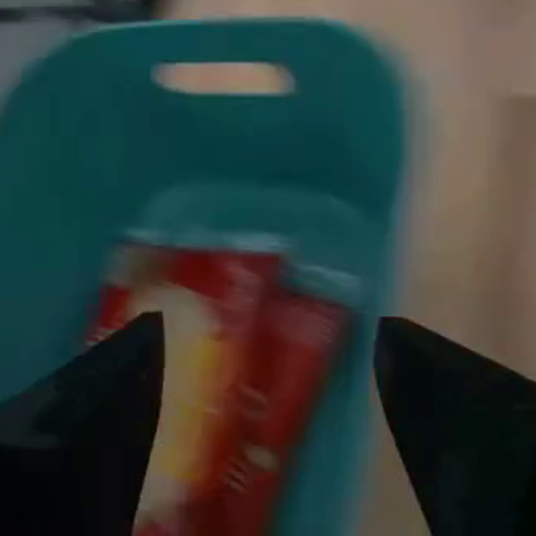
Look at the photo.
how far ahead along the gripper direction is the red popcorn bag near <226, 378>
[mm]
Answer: about 112mm
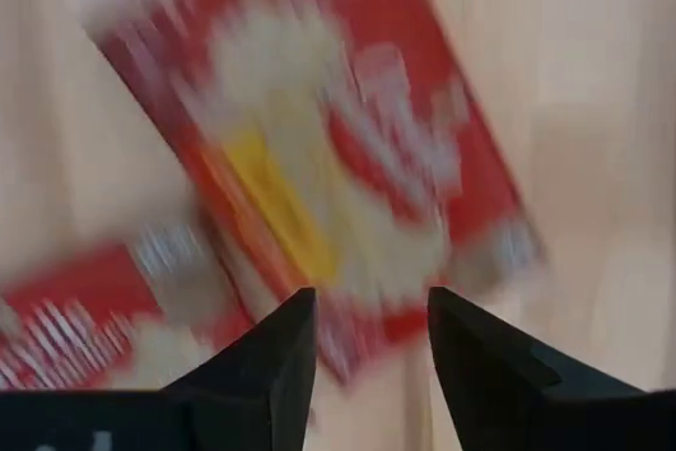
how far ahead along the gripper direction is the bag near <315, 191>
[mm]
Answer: about 50mm
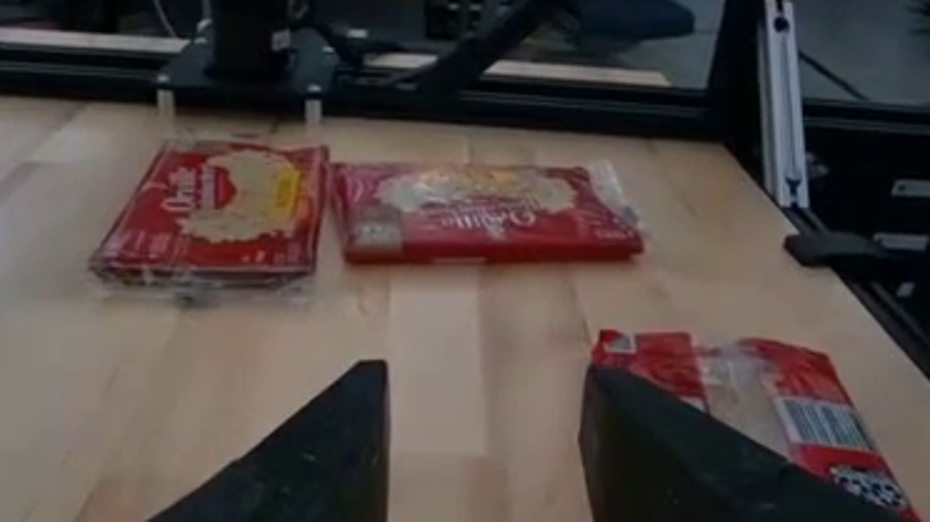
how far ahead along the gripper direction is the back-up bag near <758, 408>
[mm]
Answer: about 176mm
